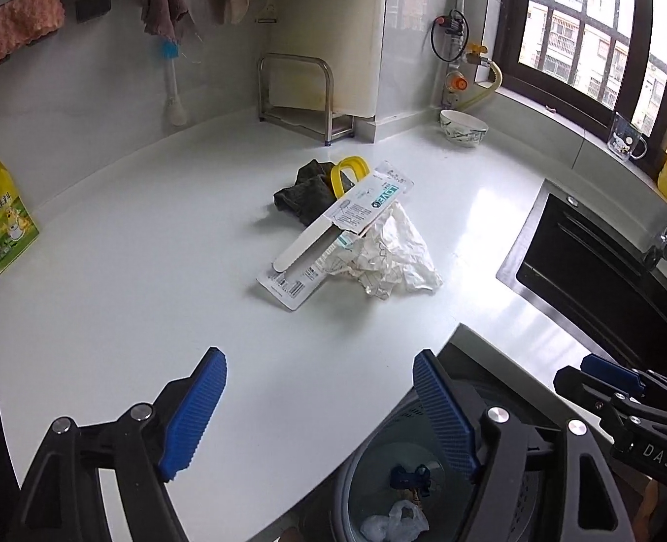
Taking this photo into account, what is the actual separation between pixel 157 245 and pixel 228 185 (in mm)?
150

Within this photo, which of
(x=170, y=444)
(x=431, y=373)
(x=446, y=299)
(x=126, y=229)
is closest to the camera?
(x=170, y=444)

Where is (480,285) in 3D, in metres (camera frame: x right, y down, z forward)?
(0.173, 0.016, 0.326)

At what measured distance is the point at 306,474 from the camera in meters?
0.187

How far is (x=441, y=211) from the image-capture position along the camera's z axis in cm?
41.8

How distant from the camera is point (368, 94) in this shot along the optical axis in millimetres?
429

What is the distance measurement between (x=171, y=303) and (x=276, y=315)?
0.375 feet

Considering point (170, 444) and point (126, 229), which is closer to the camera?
point (170, 444)

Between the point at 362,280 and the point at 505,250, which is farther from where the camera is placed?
the point at 505,250

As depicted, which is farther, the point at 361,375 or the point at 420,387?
the point at 361,375

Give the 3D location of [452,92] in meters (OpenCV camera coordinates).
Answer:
(0.299, -0.440, 0.609)

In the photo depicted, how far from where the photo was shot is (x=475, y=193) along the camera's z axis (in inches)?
18.28

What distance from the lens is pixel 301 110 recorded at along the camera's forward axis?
1.899 feet

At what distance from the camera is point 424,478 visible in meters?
0.416

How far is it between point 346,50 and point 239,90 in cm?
26.5

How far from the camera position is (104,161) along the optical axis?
0.410 metres

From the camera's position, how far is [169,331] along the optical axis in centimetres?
25.8

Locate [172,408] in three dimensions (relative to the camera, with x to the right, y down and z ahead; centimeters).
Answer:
(-4.6, 4.0, 7.2)

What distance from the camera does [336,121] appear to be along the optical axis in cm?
54.7

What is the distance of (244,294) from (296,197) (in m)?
0.130

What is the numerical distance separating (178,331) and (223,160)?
342 millimetres

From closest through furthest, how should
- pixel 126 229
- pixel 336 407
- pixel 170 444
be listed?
pixel 170 444 → pixel 336 407 → pixel 126 229

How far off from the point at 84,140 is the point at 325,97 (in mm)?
444
